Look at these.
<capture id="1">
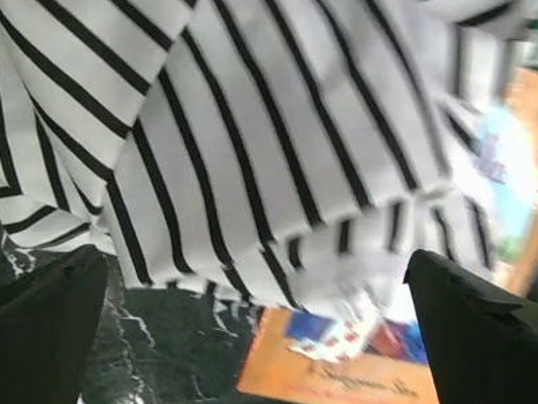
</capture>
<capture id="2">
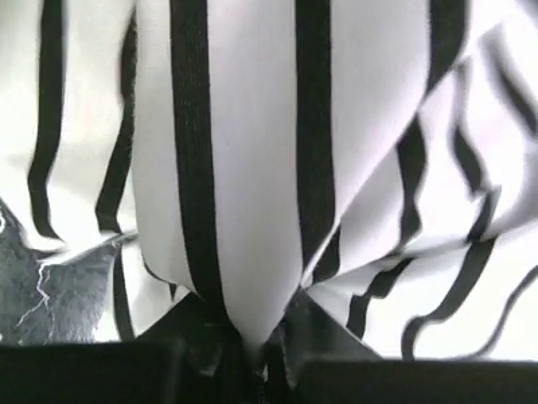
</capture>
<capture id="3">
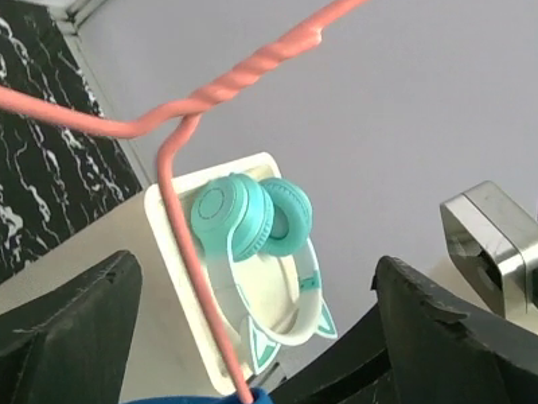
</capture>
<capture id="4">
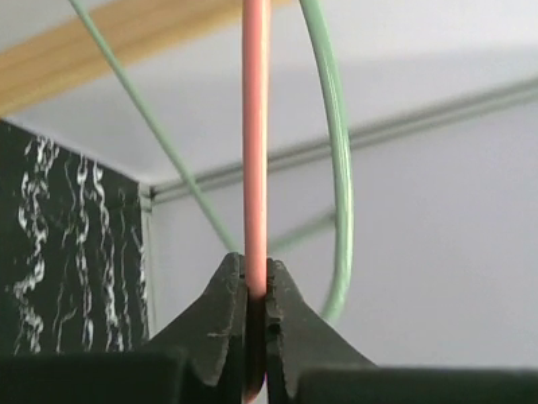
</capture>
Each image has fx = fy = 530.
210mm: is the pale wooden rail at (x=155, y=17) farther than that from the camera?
Yep
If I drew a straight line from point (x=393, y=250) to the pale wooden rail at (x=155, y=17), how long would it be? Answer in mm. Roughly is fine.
I'd say 646mm.
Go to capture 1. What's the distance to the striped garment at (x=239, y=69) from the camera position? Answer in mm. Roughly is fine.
Estimated at 210mm.
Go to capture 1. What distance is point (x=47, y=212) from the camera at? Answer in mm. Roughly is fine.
Roughly 263mm.
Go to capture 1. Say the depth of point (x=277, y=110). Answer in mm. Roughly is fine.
Its depth is about 210mm.
